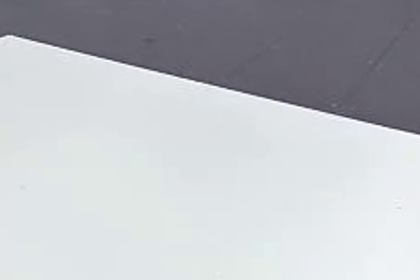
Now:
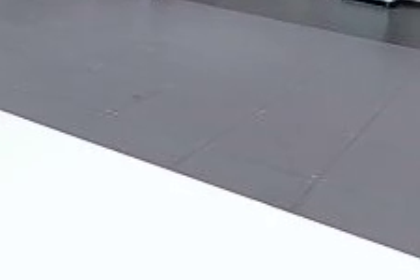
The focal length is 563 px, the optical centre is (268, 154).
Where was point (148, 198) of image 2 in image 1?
[171, 106]
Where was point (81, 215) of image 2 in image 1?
[106, 125]
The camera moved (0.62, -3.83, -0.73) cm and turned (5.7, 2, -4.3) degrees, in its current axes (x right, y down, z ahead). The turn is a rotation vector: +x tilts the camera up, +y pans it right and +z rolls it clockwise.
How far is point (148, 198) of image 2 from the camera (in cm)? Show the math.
In image 1: (171, 106)
Lens distortion: small
With the camera's turn undone = (171, 106) rotated by (-5.7, -2, 4.3) degrees = (153, 154)
Parallax in y = 154 - 198 = -44 px
Pixels from centre = 154 - 154 = 0 px
Depth = (focal length · move down - pixels from centre · move ahead) / parallax = (563 · (-3.83) - 0 · (-0.73)) / (-44) = (-2156.29 - 0) / (-44) = -2156.29 / (-44) = 49.0 cm
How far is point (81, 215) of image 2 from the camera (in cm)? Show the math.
In image 1: (106, 125)
Lens distortion: small
With the camera's turn undone = (106, 125) rotated by (-5.7, -2, 4.3) degrees = (85, 168)
Parallax in y = 168 - 215 = -47 px
Pixels from centre = 168 - 154 = 14 px
Depth = (focal length · move down - pixels from centre · move ahead) / parallax = (563 · (-3.83) - 14 · (-0.73)) / (-47) = (-2156.29 - (-10.22)) / (-47) = -2146.07 / (-47) = 45.7 cm
